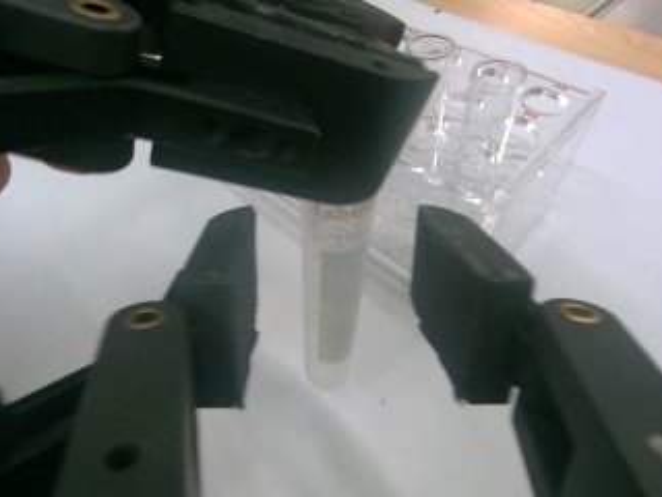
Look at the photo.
**Between the spot at pixel (216, 328) and the spot at pixel (387, 226), which is further from where the shot was taken?
a. the spot at pixel (216, 328)
b. the spot at pixel (387, 226)**
b

**So how much further back is the spot at pixel (439, 21) than the spot at pixel (592, 230), then?
a. 13.2 cm
b. 26.4 cm**
a

**What distance is the spot at pixel (437, 444) from the camera at?
a. 10.4 cm
b. 28.4 cm
c. 6.3 cm
d. 17.2 cm**
d

**Could you estimate how far the spot at pixel (563, 270) is from the camera?
a. 21.9 cm
b. 35.0 cm
c. 13.7 cm
d. 55.9 cm**
a

**Is distance camera to the spot at pixel (373, 243) smaller than 48 cm?
a. No
b. Yes**
b

